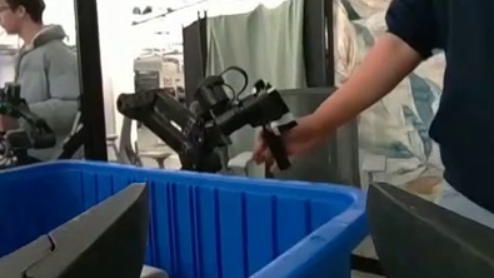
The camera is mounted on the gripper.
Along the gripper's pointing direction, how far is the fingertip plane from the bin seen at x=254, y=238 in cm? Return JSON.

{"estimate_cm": 21.4}

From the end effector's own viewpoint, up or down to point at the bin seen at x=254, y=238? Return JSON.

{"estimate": "down"}

